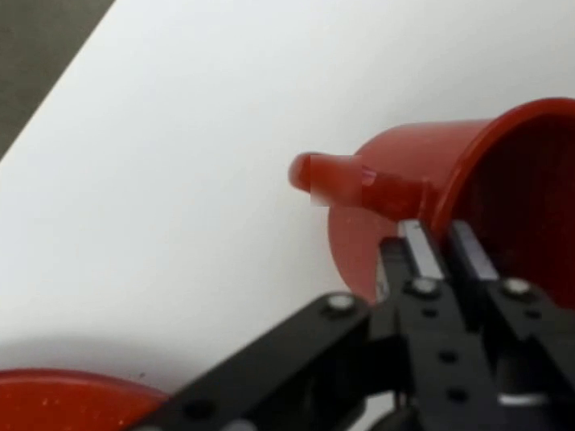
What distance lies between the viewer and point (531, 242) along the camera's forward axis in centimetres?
24.0

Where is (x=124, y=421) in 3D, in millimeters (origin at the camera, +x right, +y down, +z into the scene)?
(-72, 92, 271)

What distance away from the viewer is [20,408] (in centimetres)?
26.0

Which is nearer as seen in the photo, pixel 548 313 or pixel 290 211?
pixel 548 313

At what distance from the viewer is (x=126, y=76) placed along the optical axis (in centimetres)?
26.7

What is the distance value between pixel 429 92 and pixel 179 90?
11.5 centimetres

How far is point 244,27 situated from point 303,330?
189 mm

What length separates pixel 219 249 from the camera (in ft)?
0.915

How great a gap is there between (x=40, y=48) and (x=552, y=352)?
1314 millimetres

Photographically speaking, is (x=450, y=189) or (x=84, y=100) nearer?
(x=450, y=189)

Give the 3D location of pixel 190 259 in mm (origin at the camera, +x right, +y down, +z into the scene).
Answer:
(-45, 20, 279)

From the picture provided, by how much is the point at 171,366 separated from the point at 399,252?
166 millimetres

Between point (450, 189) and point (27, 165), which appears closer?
point (450, 189)

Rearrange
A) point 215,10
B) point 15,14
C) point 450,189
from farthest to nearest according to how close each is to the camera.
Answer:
point 15,14 > point 215,10 > point 450,189

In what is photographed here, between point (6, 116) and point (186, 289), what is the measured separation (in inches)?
44.63

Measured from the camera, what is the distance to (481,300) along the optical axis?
132mm

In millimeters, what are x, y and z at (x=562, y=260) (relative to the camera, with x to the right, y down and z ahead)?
(108, 18, 225)

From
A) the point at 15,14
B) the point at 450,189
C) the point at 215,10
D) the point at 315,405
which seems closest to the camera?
the point at 315,405

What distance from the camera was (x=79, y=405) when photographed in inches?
10.41

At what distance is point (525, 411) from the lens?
0.307 feet

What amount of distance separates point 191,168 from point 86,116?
0.051 meters

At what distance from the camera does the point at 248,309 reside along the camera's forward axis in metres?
0.283

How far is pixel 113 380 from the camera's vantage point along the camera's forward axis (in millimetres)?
267
